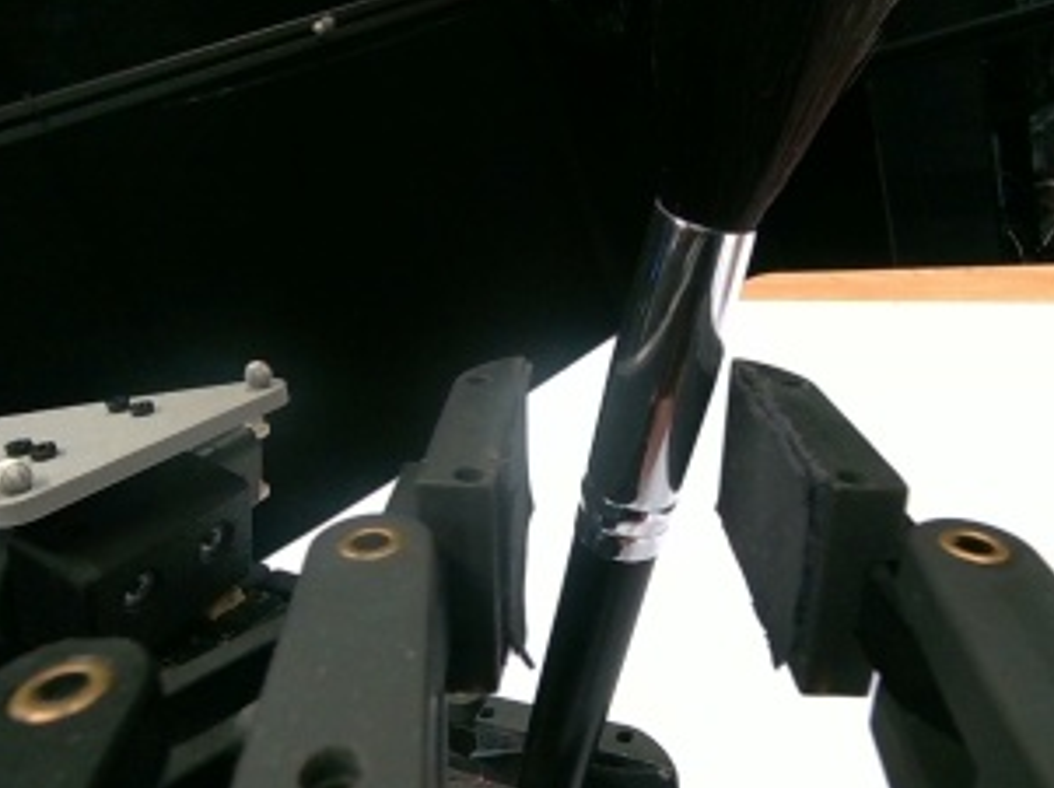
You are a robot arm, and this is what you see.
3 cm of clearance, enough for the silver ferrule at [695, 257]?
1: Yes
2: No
1: Yes
